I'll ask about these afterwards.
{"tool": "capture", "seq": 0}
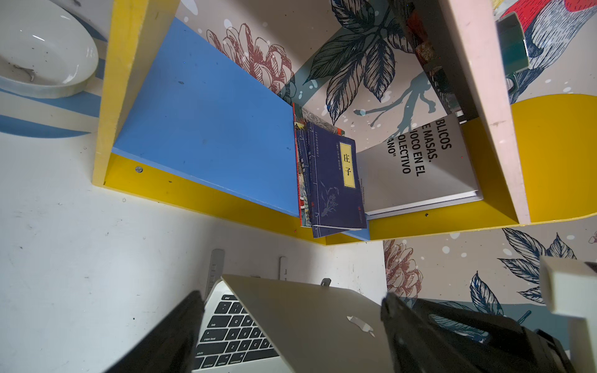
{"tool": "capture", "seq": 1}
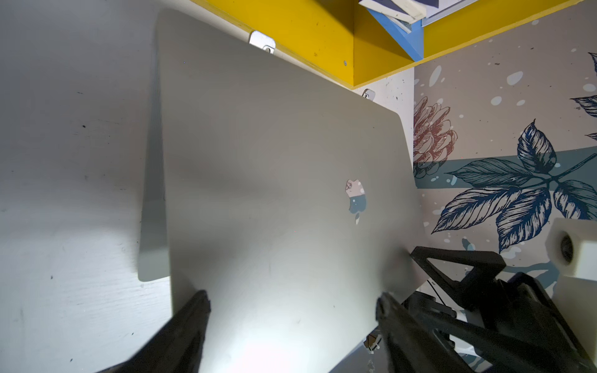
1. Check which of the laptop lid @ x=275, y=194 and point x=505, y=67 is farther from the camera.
point x=505, y=67
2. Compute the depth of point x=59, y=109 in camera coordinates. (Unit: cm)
17.4
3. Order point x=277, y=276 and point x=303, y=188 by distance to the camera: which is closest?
point x=277, y=276
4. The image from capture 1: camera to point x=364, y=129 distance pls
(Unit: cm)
23.1
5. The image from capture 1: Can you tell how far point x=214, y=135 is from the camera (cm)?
11.6
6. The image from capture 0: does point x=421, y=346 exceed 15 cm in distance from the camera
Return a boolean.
False
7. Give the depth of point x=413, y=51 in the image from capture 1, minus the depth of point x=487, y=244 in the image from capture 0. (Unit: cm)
-34.4
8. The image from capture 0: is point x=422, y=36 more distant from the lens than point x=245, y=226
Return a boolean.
False
